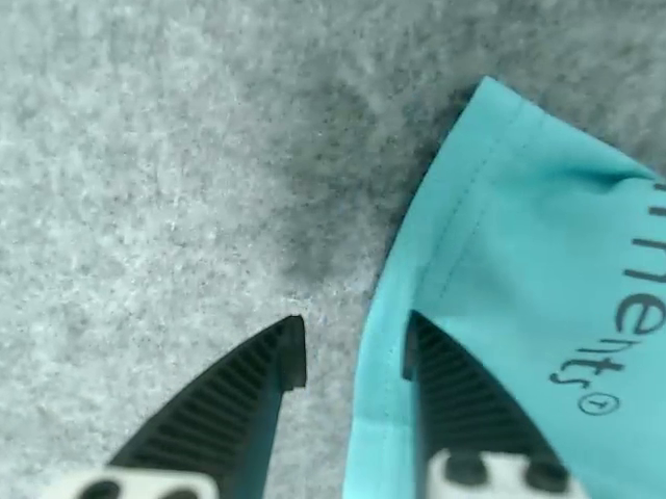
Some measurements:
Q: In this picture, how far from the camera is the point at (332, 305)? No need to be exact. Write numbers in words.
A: fourteen centimetres
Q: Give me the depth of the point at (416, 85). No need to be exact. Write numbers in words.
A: twelve centimetres
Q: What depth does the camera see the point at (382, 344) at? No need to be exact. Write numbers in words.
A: thirteen centimetres
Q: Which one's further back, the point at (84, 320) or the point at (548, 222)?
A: the point at (84, 320)
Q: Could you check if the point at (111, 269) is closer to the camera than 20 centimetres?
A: yes
